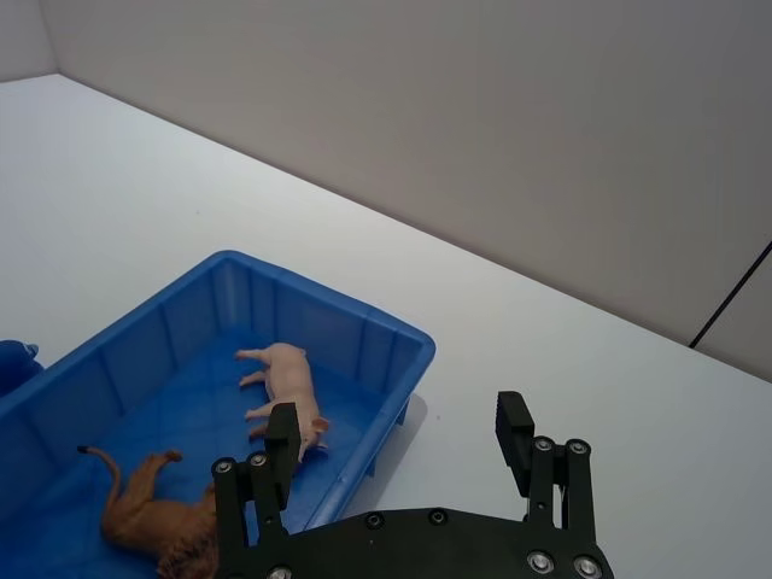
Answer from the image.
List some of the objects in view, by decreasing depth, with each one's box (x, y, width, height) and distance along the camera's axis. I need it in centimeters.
- blue object: [0, 252, 435, 327]; 33.4 cm
- pink toy pig: [235, 343, 94, 119]; 32.4 cm
- brown toy lion: [78, 446, 140, 133]; 23.9 cm

